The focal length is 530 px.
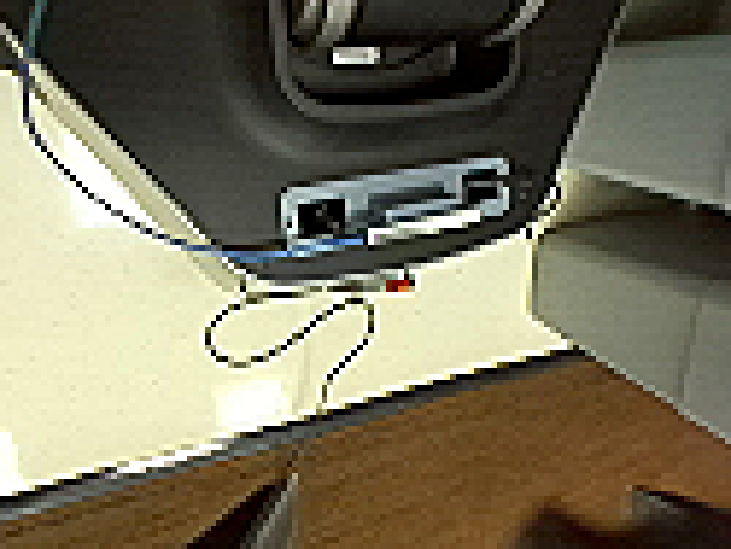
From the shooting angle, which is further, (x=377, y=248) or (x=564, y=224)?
(x=564, y=224)

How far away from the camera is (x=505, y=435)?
115.5cm

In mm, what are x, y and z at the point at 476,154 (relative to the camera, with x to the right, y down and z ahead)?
(101, -109, 482)

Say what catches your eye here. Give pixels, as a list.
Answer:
- grey sofa (716, 219)

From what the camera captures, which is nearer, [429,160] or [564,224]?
[429,160]

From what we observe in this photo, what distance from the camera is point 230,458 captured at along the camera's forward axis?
88.3 centimetres

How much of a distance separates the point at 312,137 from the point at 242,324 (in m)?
0.468

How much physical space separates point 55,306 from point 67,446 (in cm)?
21.4

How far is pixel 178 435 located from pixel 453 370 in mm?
516

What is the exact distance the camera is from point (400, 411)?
3.317 feet

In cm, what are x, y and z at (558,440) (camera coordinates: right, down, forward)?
(45.4, 39.3, 124.1)

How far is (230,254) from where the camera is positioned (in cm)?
40.3

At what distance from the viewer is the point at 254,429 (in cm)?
88.8

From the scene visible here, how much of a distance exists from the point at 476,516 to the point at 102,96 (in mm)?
1158

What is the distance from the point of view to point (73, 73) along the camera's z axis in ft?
1.126

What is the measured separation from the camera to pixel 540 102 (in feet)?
1.650

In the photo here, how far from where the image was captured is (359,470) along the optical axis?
3.296 ft

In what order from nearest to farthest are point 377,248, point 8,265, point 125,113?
point 125,113 → point 377,248 → point 8,265
